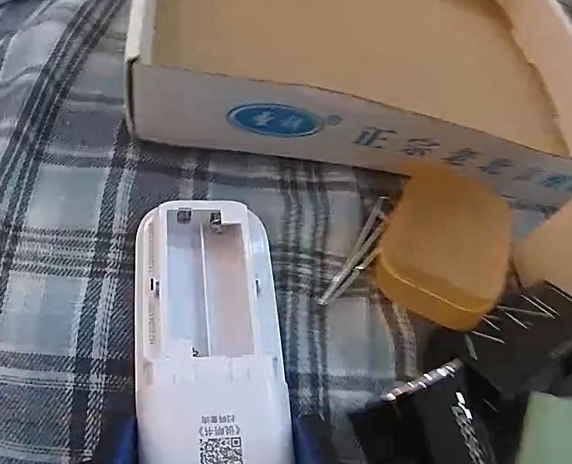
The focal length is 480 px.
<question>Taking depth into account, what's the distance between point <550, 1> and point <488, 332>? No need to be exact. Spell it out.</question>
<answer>ten inches</answer>
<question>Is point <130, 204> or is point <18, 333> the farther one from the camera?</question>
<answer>point <130, 204></answer>
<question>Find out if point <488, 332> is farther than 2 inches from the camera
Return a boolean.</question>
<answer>true</answer>
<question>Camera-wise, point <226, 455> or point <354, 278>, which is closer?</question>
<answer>point <226, 455></answer>
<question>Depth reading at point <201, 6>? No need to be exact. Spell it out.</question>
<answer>eight inches</answer>
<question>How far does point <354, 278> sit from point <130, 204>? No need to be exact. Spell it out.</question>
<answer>three inches</answer>
